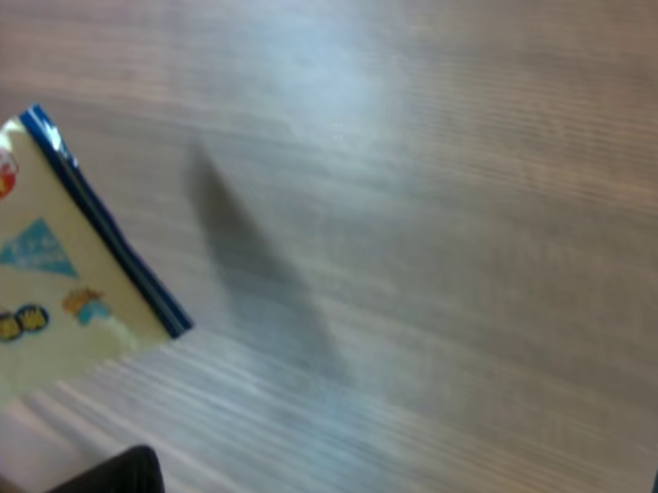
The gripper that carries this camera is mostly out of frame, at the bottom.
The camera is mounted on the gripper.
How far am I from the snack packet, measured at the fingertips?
Approximately 0.211 metres.
